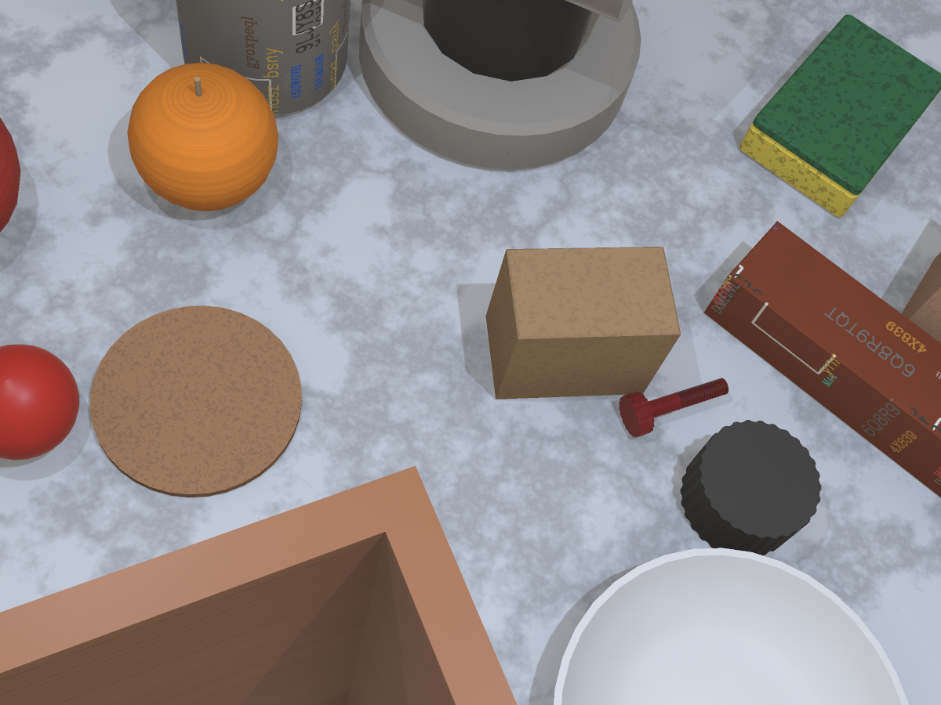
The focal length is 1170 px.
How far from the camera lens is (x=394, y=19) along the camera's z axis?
22.26 inches

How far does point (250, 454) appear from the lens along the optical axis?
490 millimetres

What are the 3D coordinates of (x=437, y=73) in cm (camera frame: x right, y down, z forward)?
(-1.6, -13.3, 55.4)

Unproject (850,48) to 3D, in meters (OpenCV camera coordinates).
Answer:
(0.198, -0.159, 0.608)

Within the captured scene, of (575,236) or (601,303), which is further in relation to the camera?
(575,236)

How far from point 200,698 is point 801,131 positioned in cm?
40.2

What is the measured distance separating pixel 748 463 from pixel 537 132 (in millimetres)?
183

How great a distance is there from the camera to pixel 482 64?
55.1 centimetres

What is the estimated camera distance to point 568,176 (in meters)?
0.581

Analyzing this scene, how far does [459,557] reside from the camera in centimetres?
48.6

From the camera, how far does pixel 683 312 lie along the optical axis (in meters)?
0.554

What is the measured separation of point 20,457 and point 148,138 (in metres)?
0.144

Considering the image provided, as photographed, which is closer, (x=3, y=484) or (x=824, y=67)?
(x=3, y=484)

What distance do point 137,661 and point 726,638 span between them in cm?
28.3

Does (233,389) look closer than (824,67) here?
Yes

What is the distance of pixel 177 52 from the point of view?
22.95 inches

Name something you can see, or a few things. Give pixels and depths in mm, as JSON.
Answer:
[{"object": "cap", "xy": [750, 488], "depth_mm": 487}, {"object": "box", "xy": [580, 321], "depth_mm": 474}]

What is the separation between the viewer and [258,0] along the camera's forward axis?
1.628 ft
